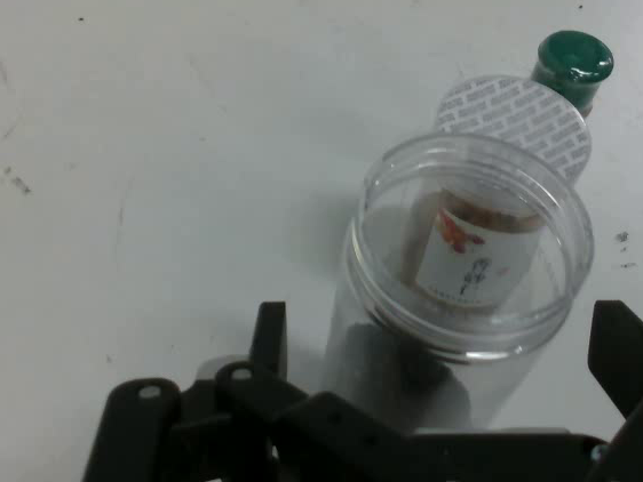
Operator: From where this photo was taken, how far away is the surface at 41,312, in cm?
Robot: The camera is 34.9 cm from the surface at 41,312.
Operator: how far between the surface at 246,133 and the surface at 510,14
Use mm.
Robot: About 228 mm apart.
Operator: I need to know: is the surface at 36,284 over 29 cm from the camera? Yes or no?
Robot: yes
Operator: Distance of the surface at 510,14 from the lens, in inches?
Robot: I'd estimate 20.2 in.
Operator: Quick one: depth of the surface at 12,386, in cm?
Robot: I'd estimate 32.6 cm.
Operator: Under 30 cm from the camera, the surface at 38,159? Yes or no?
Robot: no
